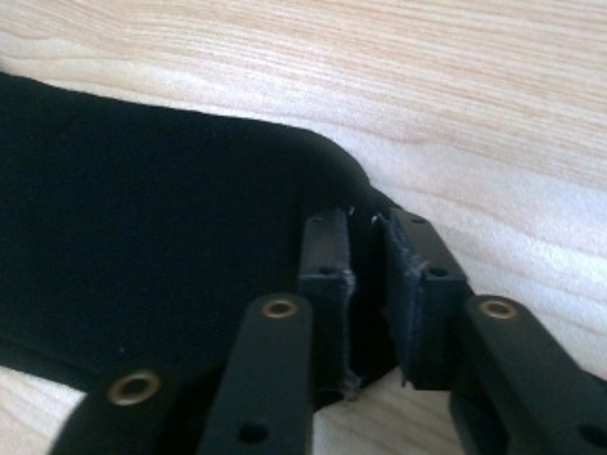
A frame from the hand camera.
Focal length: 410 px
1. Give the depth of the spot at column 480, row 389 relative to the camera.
6.0 cm
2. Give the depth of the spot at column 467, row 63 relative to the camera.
13.2 cm
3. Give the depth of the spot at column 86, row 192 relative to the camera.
12.0 cm
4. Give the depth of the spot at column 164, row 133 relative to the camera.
12.4 cm
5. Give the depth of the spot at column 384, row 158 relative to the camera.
12.7 cm
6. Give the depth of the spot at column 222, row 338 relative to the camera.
9.6 cm
